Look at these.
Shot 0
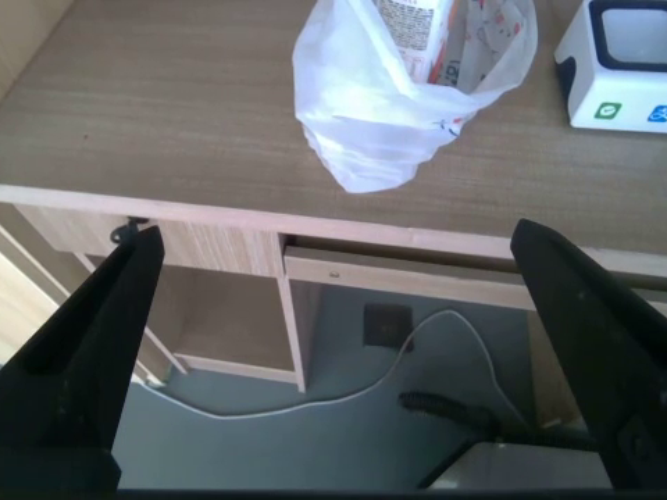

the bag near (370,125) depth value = 34.9 centimeters
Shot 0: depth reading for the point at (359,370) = 105.4 centimeters
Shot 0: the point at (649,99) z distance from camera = 42.8 centimeters
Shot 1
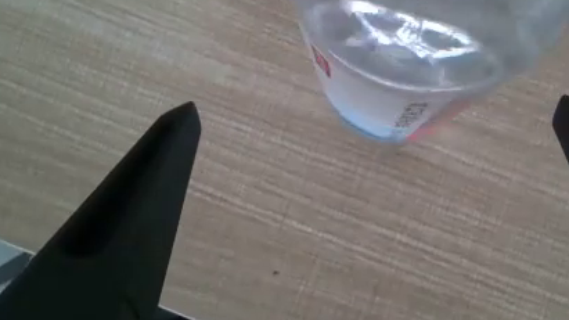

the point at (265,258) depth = 24.1 centimeters
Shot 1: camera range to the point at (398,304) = 23.0 centimeters
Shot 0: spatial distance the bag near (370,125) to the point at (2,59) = 42.5 centimeters
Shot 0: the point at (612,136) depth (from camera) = 45.9 centimeters
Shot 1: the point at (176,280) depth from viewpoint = 24.7 centimeters
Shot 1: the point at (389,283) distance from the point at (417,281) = 1.4 centimeters
